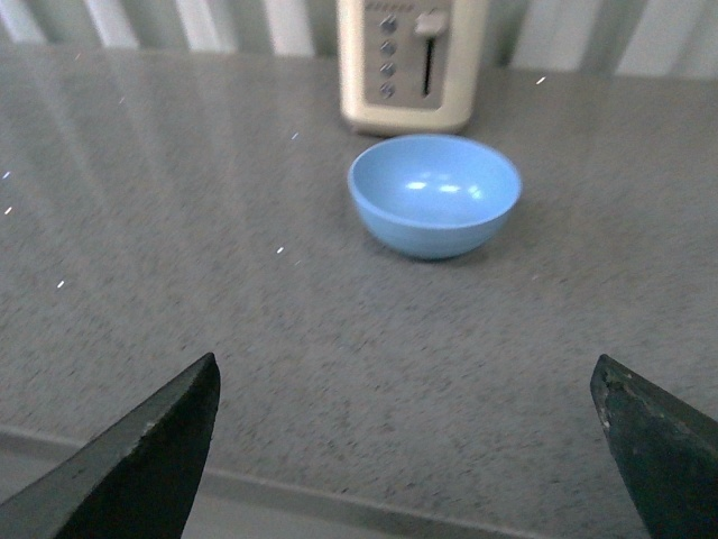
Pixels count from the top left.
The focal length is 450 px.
> Does the extended centerline of the gripper come within 5 cm of the blue bowl at (432, 195)?
no
> The blue bowl at (432, 195): how far in front of the fingers, along the direction the hand points? Use centimeters.
31.8 cm
